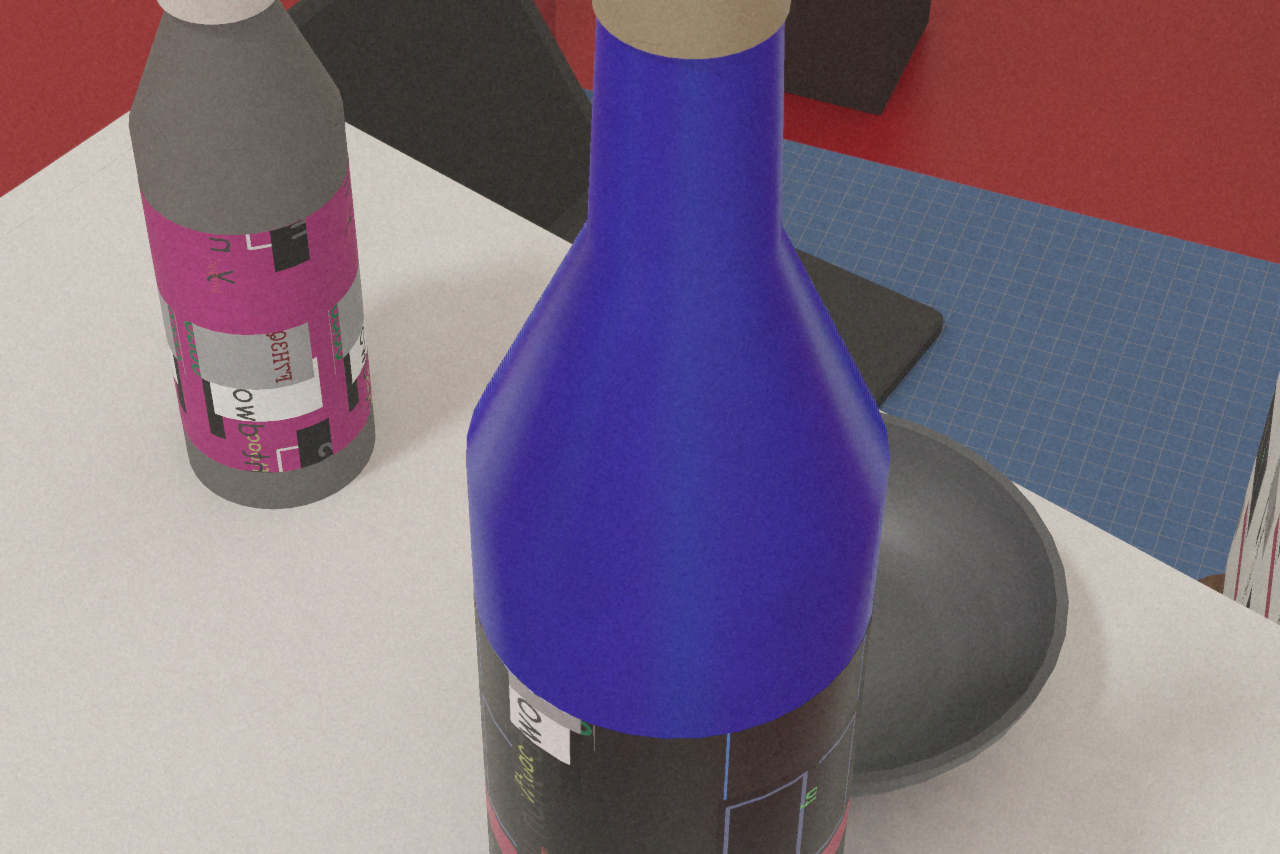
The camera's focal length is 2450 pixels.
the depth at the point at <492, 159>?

1.31 meters

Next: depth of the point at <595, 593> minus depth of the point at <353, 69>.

-0.83 meters

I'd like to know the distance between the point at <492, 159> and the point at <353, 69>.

0.10 meters

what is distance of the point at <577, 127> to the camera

1.35 meters

